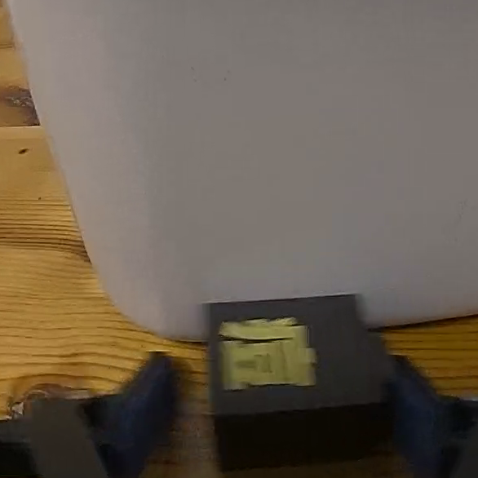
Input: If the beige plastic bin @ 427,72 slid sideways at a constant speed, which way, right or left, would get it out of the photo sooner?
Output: right
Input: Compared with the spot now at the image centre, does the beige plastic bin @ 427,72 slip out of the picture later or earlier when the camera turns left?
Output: earlier
